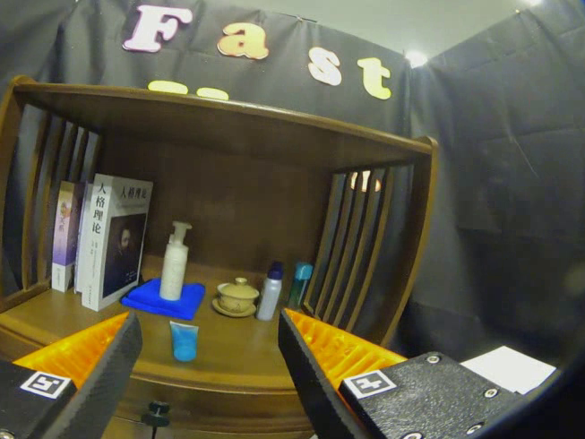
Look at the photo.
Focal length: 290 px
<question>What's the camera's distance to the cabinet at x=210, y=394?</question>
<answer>Close to 0.301m.</answer>
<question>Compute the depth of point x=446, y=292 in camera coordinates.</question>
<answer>About 1.025m from the camera.</answer>
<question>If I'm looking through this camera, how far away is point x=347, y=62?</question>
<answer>1.237m, roughly.</answer>
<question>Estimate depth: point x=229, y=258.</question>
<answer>Approximately 0.636m.</answer>
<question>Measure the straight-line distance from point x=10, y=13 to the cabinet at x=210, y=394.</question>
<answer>Close to 1.390m.</answer>
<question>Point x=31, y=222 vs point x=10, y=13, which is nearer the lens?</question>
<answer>That would be point x=31, y=222.</answer>
